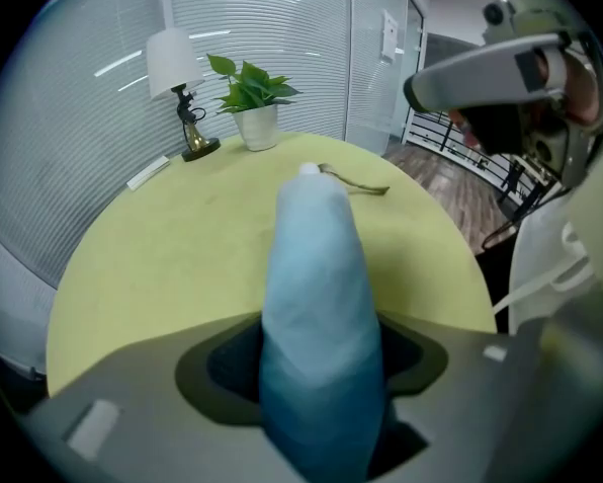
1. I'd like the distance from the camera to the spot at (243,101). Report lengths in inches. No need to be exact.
Somewhere near 9 inches.
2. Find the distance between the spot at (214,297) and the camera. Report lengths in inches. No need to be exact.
I'd say 5 inches.
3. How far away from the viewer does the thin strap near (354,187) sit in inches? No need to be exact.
Estimated at 8 inches.
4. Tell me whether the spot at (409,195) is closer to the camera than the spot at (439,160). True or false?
True
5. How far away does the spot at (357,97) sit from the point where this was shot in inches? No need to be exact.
I'd estimate 37 inches.
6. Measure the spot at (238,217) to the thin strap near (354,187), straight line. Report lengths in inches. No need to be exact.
Somewhere around 7 inches.
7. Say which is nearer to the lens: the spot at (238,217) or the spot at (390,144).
Should be the spot at (238,217).
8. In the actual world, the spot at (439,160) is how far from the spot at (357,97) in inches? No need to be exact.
Around 89 inches, point to point.
